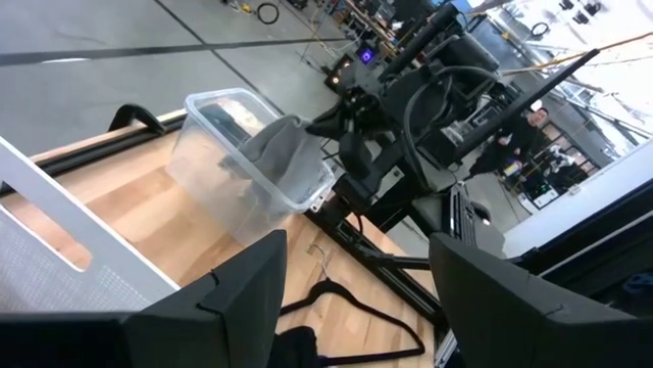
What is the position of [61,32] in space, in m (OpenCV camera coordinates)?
(-1.602, -0.933, 1.960)

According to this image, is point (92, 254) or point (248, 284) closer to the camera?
point (248, 284)

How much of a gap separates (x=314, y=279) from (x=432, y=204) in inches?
27.61

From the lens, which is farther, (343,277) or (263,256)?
(343,277)

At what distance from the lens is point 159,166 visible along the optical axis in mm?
578

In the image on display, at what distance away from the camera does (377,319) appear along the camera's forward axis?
0.694m

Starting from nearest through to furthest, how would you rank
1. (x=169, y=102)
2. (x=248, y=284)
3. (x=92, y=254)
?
(x=248, y=284), (x=92, y=254), (x=169, y=102)

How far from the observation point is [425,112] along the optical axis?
399mm

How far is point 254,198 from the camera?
1.746 ft

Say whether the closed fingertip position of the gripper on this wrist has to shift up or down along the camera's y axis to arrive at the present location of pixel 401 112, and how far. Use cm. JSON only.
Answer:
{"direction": "up", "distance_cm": 11.5}

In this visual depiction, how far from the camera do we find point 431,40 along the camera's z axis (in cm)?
129.6

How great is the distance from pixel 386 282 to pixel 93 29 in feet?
8.315

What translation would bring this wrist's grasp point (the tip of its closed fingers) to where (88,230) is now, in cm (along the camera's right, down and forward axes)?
(-17.8, 1.0, 11.8)

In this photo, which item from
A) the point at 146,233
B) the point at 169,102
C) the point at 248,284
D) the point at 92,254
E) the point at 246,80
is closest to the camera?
the point at 248,284

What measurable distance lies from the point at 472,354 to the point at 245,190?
19.06 inches

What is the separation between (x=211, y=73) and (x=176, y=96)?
2.111 ft

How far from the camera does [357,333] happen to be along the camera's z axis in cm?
63.2

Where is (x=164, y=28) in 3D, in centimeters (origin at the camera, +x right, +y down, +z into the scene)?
(-139.7, -135.9, 278.5)

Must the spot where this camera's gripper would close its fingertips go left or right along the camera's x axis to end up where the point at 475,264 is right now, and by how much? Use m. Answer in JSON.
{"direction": "right", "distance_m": 0.025}

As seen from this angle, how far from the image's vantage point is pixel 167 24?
286.5 cm

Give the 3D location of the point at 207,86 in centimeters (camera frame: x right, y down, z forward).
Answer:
(-97.1, -81.3, 263.4)

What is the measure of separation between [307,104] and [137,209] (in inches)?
130.85

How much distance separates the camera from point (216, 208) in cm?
57.2

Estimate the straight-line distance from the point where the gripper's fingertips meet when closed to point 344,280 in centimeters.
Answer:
63.0

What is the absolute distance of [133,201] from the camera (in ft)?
1.634

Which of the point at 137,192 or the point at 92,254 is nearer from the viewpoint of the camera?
the point at 92,254

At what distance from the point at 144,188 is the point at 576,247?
829 millimetres
